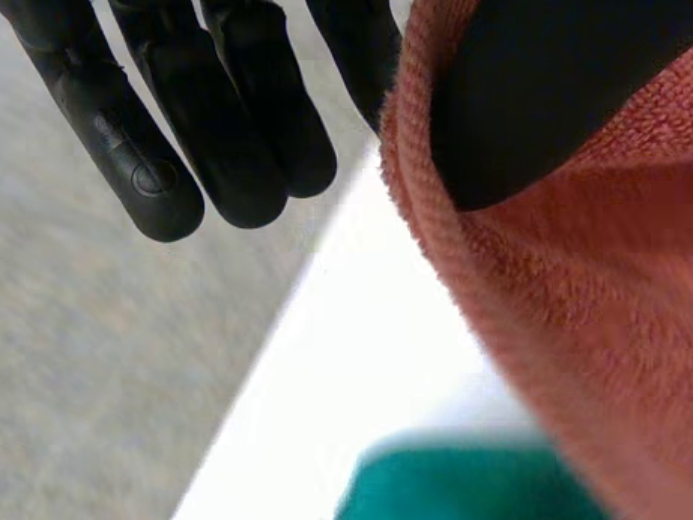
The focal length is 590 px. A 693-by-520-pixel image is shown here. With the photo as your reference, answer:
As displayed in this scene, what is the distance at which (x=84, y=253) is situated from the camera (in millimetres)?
531

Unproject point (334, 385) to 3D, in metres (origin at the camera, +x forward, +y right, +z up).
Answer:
(0.494, -0.011, -0.103)

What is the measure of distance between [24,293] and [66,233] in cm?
6.4

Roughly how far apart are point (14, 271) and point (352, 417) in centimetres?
32.1

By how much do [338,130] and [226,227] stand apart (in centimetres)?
16.3

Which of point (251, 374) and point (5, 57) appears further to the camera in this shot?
point (251, 374)

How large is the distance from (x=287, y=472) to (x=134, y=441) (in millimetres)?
174

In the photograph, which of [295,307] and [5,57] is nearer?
[5,57]

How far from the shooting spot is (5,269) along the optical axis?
19.78 inches

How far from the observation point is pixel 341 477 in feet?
1.427

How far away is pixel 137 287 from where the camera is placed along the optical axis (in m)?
0.555

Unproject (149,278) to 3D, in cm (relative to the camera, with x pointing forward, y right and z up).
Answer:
(56.0, -19.0, -1.8)

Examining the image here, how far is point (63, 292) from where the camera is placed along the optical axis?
0.526 metres

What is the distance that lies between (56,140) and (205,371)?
0.861 ft

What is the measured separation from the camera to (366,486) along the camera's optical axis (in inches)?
11.38

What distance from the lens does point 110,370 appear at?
0.551m

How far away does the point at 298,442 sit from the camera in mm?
496

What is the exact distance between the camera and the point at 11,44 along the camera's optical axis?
48.7cm

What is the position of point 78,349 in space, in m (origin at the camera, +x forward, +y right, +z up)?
(0.536, -0.248, -0.083)

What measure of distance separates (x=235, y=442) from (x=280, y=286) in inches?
6.33

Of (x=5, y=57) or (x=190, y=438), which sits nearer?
(x=5, y=57)
